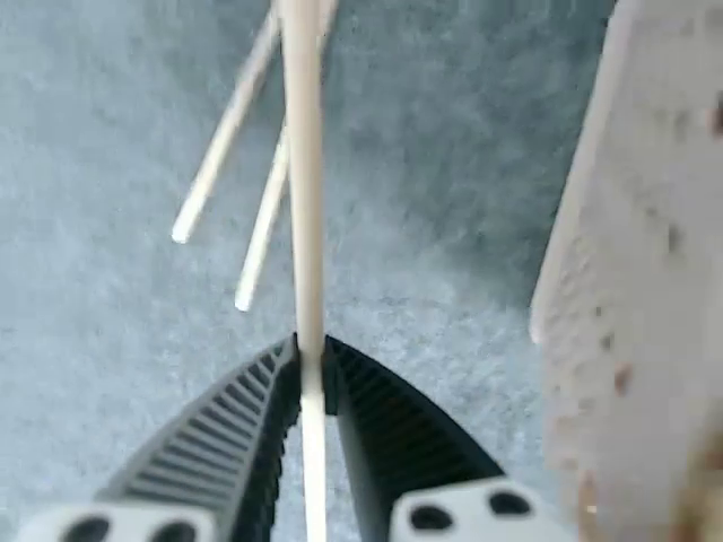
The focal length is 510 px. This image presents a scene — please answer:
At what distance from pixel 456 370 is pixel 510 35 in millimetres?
137

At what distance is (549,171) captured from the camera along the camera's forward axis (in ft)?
0.626

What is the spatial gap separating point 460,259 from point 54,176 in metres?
0.185

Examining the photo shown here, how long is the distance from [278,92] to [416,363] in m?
0.130

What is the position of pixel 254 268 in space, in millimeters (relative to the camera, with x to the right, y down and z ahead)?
(-43, 1, 230)

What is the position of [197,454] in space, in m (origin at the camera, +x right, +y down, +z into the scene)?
(-0.026, 0.032, 0.087)

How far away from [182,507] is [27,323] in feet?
0.799

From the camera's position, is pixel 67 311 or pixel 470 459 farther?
pixel 67 311

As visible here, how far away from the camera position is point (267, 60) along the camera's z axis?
197 millimetres

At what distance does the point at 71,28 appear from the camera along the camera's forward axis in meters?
0.206

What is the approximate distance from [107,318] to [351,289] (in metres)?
0.126

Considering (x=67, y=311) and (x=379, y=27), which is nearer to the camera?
(x=379, y=27)

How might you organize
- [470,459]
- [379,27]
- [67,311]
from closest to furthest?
[470,459] < [379,27] < [67,311]

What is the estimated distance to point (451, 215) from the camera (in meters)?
0.203

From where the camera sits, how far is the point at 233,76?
0.201 meters

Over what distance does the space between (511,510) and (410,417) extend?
2.8cm

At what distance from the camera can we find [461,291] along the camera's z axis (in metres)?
0.217

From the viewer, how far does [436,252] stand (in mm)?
212

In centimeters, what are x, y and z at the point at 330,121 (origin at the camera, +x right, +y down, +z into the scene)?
(-0.8, -5.6, 20.0)

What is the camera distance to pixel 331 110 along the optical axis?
198 millimetres

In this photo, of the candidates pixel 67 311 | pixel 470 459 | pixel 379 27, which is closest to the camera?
pixel 470 459

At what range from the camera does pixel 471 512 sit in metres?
0.073
